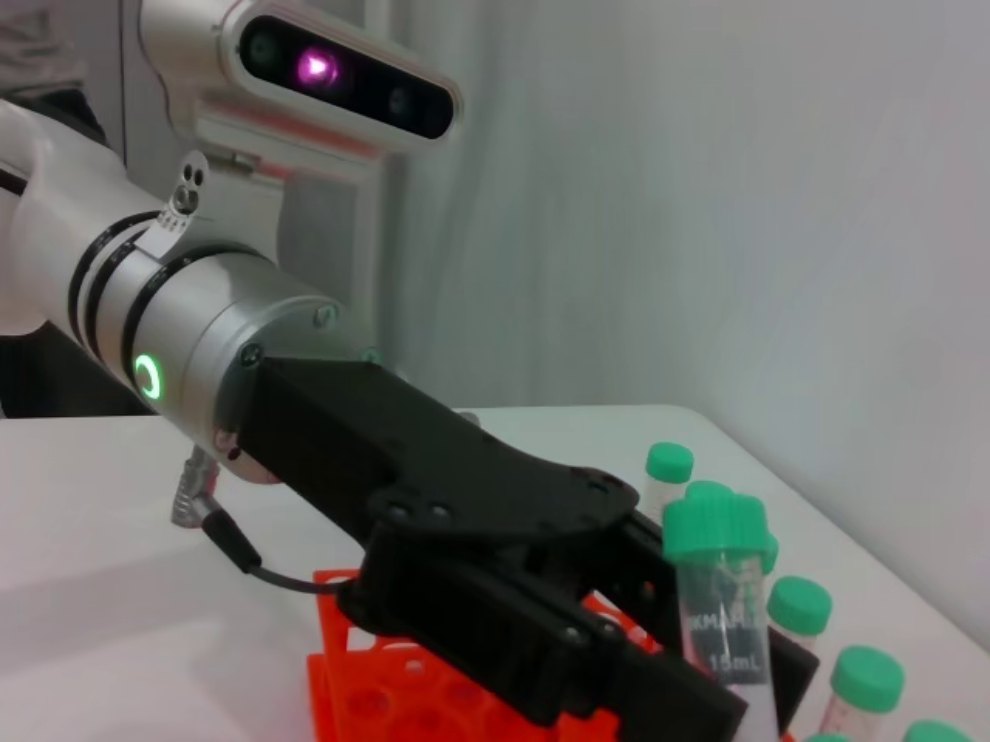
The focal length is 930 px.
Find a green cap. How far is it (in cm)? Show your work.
Location: (868, 676)
Edges: (857, 707), (879, 651)
Size in pixels = √((879 - 857)² + (707 - 651)²) = 60 px
Physical size ≈ 2.0 cm
Depth = focal length × physical size / size in pixels = 930 × 2.0 / 60 = 31.0 cm
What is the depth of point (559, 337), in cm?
100.6
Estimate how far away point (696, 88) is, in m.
0.769
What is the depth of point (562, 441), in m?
0.676
